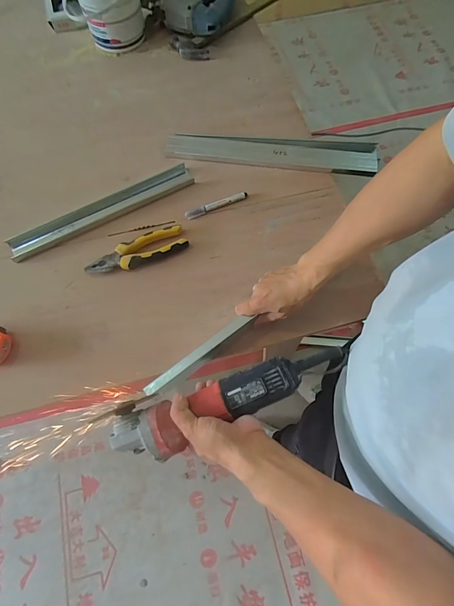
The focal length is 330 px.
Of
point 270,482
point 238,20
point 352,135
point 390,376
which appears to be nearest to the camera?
point 390,376

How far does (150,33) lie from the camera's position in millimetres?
815

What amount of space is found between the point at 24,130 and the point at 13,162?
0.088 metres

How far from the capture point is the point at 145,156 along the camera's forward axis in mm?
720

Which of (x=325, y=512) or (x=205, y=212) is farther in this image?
(x=205, y=212)

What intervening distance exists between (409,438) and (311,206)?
50.3cm

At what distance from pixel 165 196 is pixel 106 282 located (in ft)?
0.697

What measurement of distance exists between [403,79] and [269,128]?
5.468 ft

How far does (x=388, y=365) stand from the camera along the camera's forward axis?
30.9cm

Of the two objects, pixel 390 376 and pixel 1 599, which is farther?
pixel 1 599

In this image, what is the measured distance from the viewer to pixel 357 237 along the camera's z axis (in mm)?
434

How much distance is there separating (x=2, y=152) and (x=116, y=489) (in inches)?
43.26

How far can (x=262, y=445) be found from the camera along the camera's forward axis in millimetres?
385

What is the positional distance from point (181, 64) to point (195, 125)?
0.183 metres

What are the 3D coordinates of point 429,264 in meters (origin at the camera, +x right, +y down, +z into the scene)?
(0.187, -0.036, 0.304)

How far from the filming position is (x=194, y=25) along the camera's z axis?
0.784 metres

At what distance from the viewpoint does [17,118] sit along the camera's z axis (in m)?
0.764

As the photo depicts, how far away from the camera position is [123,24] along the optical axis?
76.9 cm

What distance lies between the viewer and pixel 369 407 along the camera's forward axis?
1.133 ft

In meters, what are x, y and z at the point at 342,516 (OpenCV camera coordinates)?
(0.110, 0.202, 0.313)

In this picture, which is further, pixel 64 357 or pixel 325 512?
pixel 64 357

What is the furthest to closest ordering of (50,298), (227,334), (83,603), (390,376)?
(83,603) → (50,298) → (227,334) → (390,376)

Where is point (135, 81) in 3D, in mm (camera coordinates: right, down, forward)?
(-215, -521, 775)
